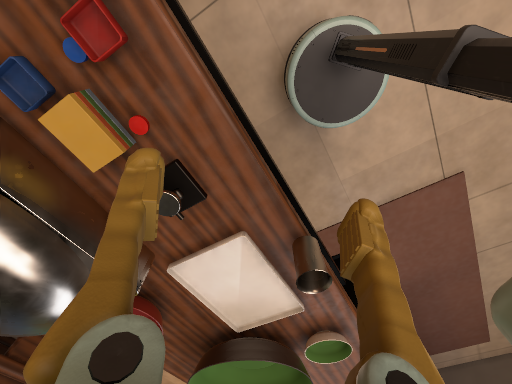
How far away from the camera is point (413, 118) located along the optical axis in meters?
1.285

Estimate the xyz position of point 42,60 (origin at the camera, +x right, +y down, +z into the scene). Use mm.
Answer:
(-404, -249, 459)

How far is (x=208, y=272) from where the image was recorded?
76.2 cm

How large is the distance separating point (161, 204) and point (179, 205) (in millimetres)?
40

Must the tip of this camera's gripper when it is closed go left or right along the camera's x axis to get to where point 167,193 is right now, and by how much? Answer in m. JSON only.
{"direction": "left", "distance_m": 0.193}

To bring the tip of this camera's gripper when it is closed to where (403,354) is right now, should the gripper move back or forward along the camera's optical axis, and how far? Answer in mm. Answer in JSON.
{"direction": "back", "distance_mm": 69}

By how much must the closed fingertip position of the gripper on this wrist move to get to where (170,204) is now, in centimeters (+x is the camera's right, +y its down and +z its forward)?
(-19.1, 2.6, 40.4)

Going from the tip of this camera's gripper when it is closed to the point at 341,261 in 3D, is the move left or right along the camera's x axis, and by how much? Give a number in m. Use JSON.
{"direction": "right", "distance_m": 0.041}

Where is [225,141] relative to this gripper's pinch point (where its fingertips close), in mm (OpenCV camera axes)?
(-69, -115, 406)

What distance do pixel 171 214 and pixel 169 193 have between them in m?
0.056

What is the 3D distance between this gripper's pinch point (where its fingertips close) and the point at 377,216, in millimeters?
63

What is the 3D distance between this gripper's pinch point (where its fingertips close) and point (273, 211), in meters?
0.512

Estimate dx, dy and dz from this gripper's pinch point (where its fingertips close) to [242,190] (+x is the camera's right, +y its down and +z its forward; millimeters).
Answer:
(-35, -6, 473)

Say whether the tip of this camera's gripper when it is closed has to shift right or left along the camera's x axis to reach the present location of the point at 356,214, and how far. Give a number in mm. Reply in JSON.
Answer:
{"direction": "right", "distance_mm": 51}

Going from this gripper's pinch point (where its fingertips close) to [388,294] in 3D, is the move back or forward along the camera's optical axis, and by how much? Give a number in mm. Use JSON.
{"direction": "back", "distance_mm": 52}

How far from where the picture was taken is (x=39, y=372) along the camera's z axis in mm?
46

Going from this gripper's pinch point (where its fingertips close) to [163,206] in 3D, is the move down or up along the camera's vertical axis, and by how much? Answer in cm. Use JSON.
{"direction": "down", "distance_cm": 3.0}

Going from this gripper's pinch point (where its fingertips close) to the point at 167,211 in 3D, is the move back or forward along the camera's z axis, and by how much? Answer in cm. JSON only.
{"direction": "forward", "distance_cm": 41.4}

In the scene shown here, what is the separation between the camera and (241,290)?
0.808m

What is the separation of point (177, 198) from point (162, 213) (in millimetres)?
56
